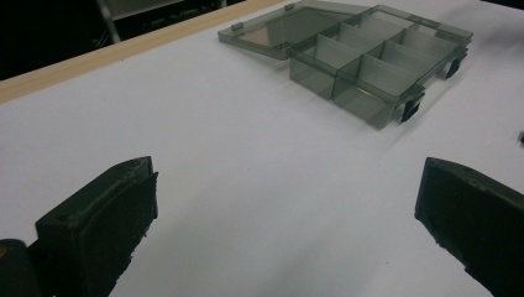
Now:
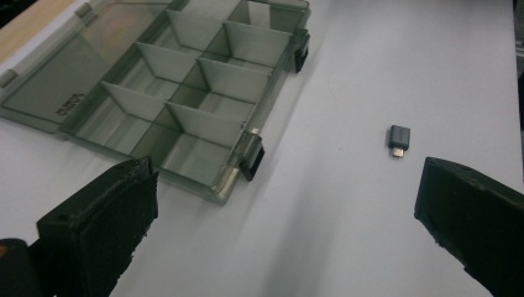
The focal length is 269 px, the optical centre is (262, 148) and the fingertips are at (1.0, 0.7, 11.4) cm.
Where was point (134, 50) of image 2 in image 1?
[337, 26]
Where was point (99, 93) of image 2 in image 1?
[312, 41]
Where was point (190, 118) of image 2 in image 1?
[372, 70]
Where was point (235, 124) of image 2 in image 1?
[411, 77]
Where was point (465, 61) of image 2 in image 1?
out of view
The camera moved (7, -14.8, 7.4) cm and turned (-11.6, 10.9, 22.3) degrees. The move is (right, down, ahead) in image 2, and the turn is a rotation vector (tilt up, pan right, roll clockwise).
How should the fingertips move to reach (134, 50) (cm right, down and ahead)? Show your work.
Match in image 1: (337, 26)
Lens distortion: small
With the camera's turn undone = (337, 26) rotated by (11.6, -10.9, -22.3) degrees = (223, -55)
Disparity in y = -55 - 50 = -105 px
Pixels from centre = -55 - 148 = -203 px
Depth = (focal length * move down - pixels from centre * move ahead) / disparity = (269 * (-14.8) - (-203) * 7.4) / (-105) = (-3981.2 - (-1502.2)) / (-105) = -2479 / (-105) = 23.6 cm
Right of the camera = (x - centre x) * depth / focal length = (134 - 262) * 23.6 / 269 = -11.2 cm
Down from the camera = (y - centre y) * depth / focal length = (50 - 148) * 23.6 / 269 = -8.6 cm
From the fingertips = (right, down, depth) - fingertips = (-11.2, -8.6, 23.6) - (1.0, 0.7, 11.4) = (-12.2, -9.3, 12.2) cm
Between the fingers? no
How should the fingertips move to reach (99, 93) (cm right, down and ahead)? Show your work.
Match in image 1: (312, 41)
Lens distortion: small
With the camera's turn undone = (312, 41) rotated by (11.6, -10.9, -22.3) degrees = (204, -29)
Disparity in y = -29 - 93 = -122 px
Pixels from centre = -29 - 148 = -177 px
Depth = (focal length * move down - pixels from centre * move ahead) / disparity = (269 * (-14.8) - (-177) * 7.4) / (-122) = (-3981.2 - (-1309.8)) / (-122) = -2671.4 / (-122) = 21.9 cm
Right of the camera = (x - centre x) * depth / focal length = (99 - 262) * 21.9 / 269 = -13.3 cm
Down from the camera = (y - centre y) * depth / focal length = (93 - 148) * 21.9 / 269 = -4.5 cm
From the fingertips = (right, down, depth) - fingertips = (-13.3, -4.5, 21.9) - (1.0, 0.7, 11.4) = (-14.3, -5.2, 10.5) cm
Between the fingers? no
